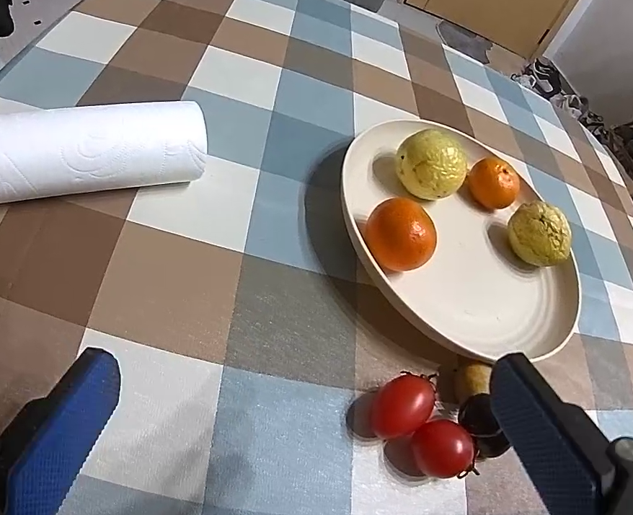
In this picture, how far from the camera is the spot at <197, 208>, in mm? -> about 241mm
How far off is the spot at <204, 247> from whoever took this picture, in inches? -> about 9.0in
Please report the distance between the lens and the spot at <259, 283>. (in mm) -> about 230mm
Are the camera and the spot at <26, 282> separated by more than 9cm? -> yes
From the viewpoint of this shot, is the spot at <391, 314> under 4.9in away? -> no
